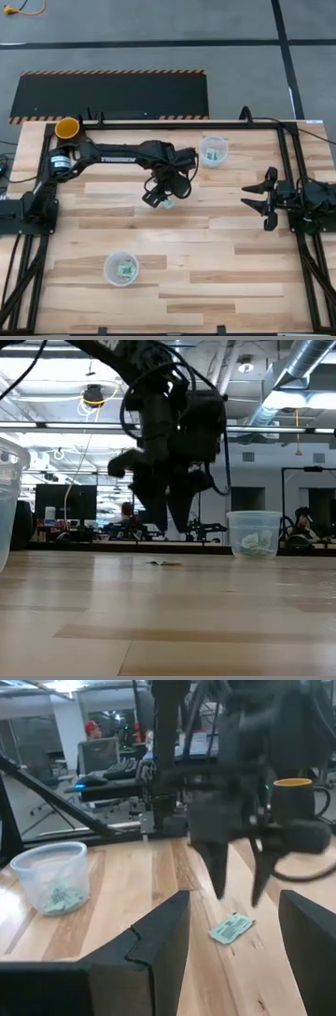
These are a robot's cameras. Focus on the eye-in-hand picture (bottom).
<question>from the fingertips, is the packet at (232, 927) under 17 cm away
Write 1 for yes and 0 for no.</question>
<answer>0</answer>
